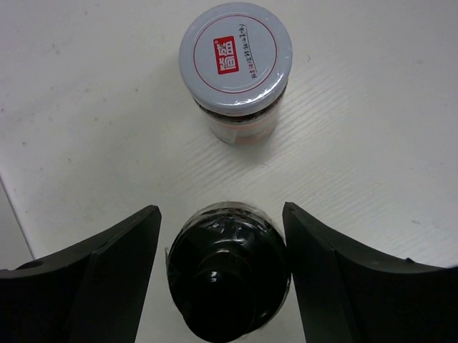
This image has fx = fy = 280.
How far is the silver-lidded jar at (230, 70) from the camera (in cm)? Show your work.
Actual span ≈ 5.9 cm
Edge pixels: (179, 58), (285, 84)
Span in pixels = √((285 − 179)² + (84 − 58)²) = 109 px
Distance from the camera = focal length × actual span / span in pixels = 280 × 5.9 / 109 = 15.2 cm
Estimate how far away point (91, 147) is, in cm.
25.2
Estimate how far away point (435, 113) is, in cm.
22.7
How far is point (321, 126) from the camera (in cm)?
23.5
